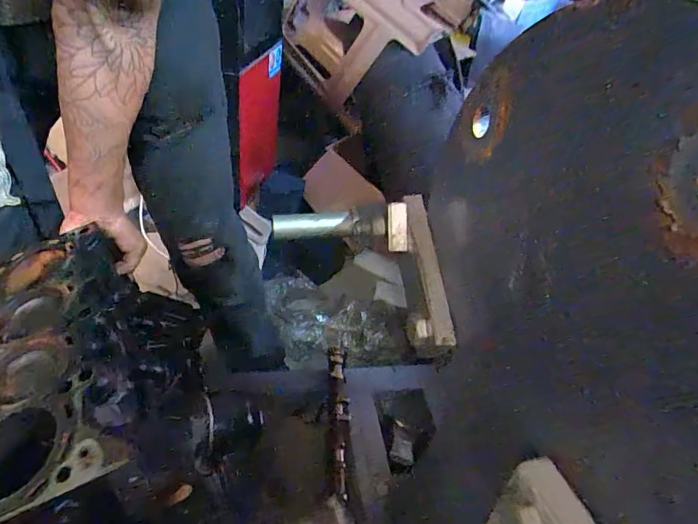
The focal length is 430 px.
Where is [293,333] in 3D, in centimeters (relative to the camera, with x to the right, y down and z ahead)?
(-13.8, 17.2, 102.0)

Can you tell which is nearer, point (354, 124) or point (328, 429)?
point (328, 429)

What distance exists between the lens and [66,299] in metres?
0.397

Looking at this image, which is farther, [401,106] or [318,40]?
[318,40]

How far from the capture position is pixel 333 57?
1503 mm

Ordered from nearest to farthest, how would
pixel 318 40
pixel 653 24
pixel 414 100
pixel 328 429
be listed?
pixel 653 24
pixel 328 429
pixel 414 100
pixel 318 40

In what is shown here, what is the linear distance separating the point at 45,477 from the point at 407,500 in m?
0.607

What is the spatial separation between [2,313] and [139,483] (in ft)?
0.731

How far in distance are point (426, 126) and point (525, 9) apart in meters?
1.487

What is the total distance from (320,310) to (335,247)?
213mm

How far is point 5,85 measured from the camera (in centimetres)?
39.5

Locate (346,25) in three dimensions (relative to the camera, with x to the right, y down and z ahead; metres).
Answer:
(-0.016, -0.779, 1.446)

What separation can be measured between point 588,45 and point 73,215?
1.712 feet

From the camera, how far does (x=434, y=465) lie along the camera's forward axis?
2.401 feet

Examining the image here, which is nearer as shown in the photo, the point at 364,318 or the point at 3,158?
the point at 3,158

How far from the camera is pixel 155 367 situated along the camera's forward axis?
1.502ft

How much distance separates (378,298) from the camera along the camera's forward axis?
1148 mm

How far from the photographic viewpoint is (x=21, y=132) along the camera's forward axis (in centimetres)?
42.8

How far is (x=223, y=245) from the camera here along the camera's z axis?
555 mm

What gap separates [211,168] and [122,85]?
0.479ft

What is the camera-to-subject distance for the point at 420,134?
1127 millimetres

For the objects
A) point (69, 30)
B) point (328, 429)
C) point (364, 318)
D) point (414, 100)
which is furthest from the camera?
point (414, 100)

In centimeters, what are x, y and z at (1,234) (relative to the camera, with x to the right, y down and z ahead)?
(-39.9, -3.2, 44.6)
